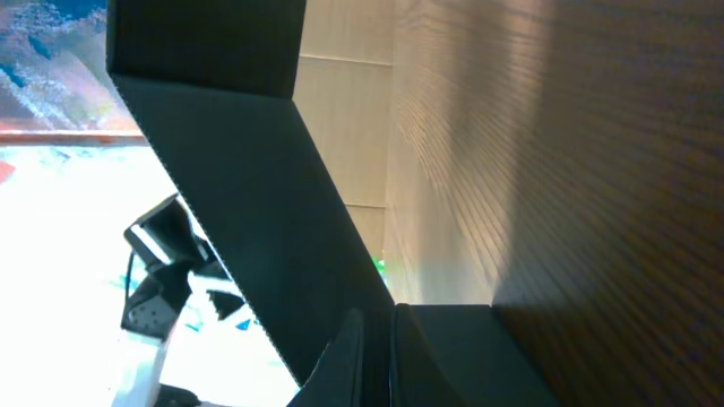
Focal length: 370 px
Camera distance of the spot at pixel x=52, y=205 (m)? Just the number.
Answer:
1.004
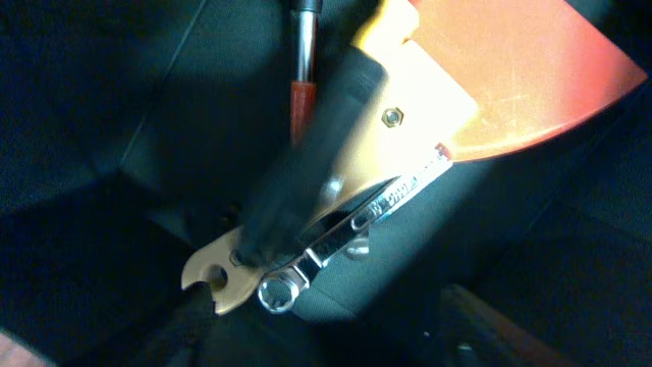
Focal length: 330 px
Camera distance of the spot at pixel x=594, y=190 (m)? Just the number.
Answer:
0.128
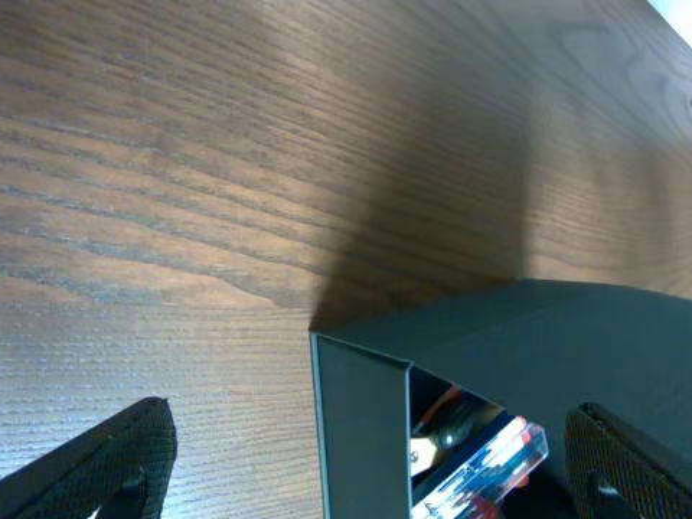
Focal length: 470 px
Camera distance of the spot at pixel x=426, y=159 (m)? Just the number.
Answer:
0.315
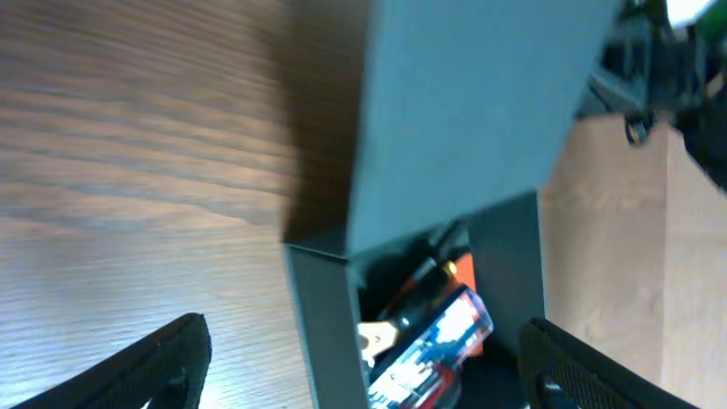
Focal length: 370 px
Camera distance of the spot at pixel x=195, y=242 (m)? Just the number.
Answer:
0.223
